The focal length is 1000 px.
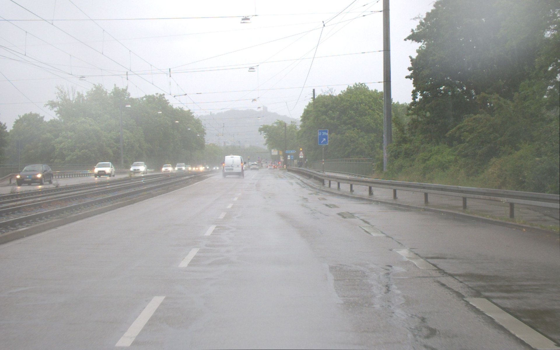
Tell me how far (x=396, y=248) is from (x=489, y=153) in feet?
71.1

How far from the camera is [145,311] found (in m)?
10.2

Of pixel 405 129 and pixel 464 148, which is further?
pixel 405 129

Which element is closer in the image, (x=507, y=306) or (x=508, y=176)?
(x=507, y=306)

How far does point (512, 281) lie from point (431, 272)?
133 centimetres

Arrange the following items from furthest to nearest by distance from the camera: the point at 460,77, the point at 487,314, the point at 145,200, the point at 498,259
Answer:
the point at 460,77, the point at 145,200, the point at 498,259, the point at 487,314

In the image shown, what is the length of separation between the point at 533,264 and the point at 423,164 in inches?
1447

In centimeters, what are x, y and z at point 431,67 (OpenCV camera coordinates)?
(757, -509, 4934)

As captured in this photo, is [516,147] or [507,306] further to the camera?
[516,147]

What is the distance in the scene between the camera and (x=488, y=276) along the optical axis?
13600mm

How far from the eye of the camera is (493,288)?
40.8 ft

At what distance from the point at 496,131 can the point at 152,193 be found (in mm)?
13735

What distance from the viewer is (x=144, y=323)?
371 inches

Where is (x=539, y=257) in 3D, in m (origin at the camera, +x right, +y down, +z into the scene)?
(4.21, 1.38, 16.10)

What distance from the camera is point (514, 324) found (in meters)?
9.58

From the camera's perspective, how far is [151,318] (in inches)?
384

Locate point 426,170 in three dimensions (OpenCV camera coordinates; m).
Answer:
(7.18, -0.03, 48.25)

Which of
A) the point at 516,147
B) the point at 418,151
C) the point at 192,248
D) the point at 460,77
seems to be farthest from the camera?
the point at 418,151

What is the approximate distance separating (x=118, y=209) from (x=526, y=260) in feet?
53.4

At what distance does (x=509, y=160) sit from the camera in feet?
118

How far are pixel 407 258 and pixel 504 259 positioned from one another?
61.4 inches

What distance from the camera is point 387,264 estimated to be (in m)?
15.0

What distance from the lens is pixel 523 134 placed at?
1541 inches
